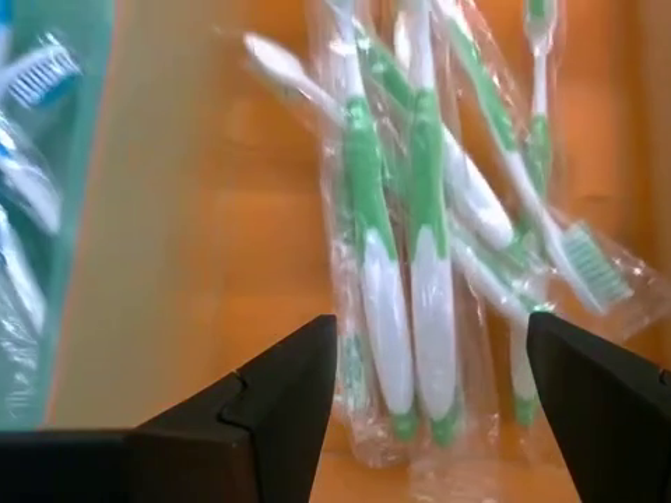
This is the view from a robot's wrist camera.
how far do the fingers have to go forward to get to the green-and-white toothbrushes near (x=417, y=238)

5.3 cm.

